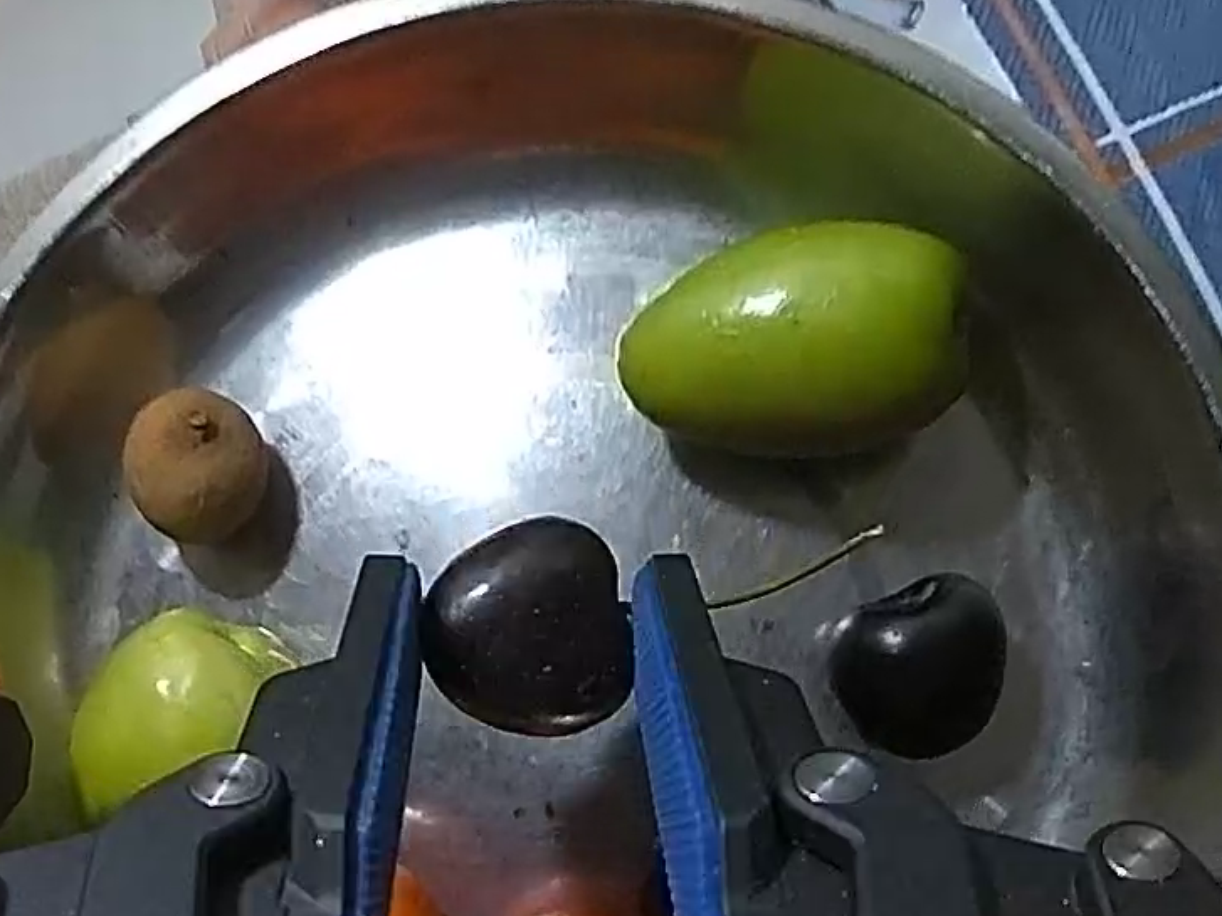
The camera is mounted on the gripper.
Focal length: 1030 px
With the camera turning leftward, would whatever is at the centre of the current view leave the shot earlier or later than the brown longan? earlier
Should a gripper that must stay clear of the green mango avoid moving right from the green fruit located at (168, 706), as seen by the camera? yes
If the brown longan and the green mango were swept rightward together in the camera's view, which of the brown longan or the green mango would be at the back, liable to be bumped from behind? the brown longan
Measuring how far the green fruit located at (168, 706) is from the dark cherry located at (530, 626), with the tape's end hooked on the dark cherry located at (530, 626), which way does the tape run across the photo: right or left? left
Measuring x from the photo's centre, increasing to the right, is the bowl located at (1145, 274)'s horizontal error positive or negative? positive
